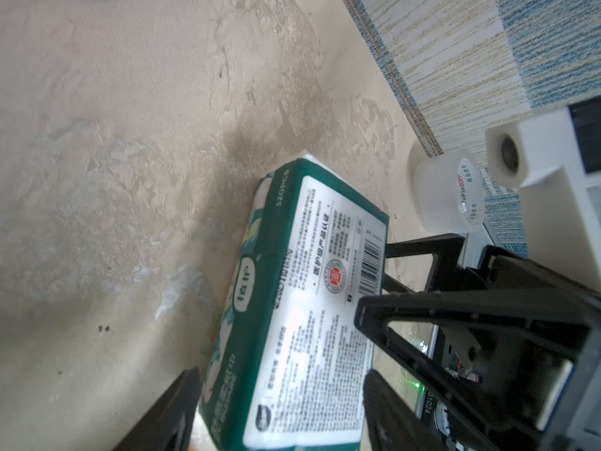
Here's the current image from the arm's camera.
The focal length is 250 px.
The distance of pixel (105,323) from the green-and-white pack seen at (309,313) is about 9.7 cm.
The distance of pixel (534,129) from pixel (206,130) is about 16.4 cm.
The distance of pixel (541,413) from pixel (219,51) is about 22.7 cm.
